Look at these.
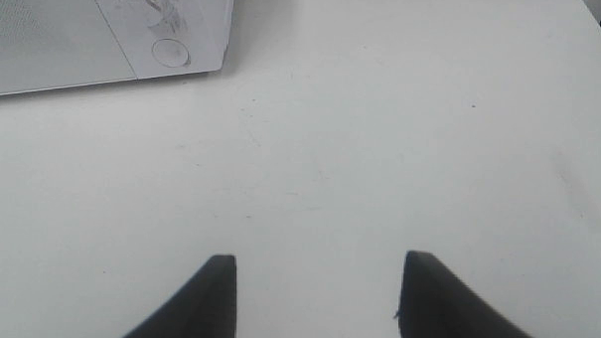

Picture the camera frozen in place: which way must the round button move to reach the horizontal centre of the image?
right
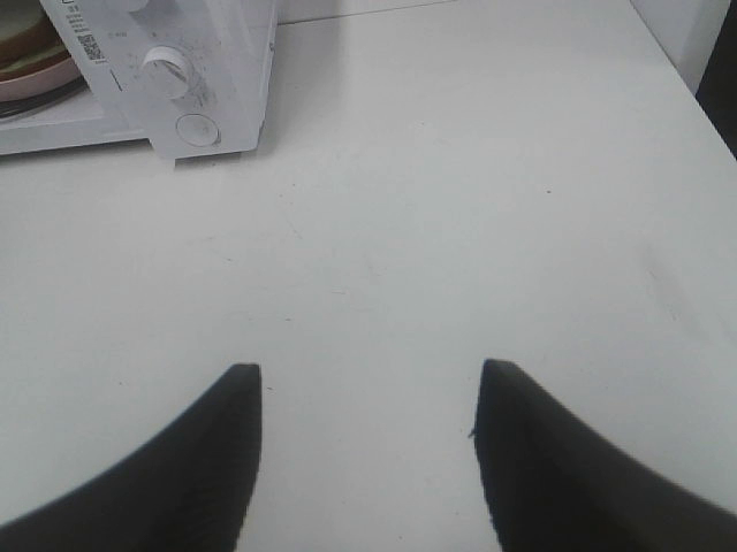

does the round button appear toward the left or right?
left
